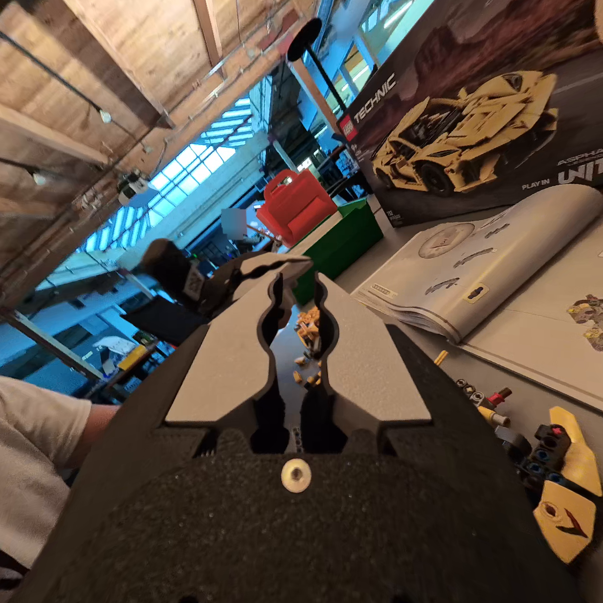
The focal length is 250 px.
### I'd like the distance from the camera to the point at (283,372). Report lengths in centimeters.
43.9

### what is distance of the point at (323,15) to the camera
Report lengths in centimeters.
386.5

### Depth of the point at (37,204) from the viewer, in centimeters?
388.9

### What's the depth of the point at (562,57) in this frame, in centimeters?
23.7

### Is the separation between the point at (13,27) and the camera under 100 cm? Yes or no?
No.

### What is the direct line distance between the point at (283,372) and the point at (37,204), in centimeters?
554.2

